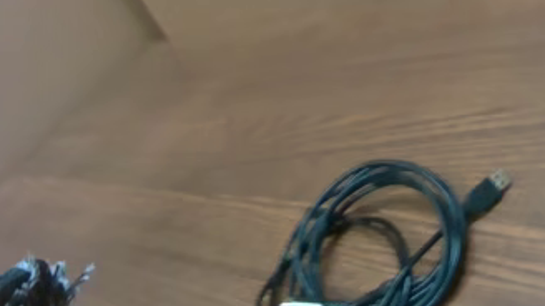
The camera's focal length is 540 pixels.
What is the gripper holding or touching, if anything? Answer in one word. Nothing
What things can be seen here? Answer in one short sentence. A coiled dark cable with a USB plug, a brown wood-grain surface, and a dark frayed-looking thing at the lower left edge.
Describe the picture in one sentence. A dark USB cable lies loosely coiled on a brown wood-grain surface, with a blurry pale area at the upper left.
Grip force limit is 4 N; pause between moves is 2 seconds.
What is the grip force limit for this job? 4 N
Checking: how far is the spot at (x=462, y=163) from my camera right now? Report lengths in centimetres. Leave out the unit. 42.8
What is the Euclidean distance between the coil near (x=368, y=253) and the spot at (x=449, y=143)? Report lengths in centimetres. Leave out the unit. 12.1
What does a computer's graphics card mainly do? It renders images for the display.
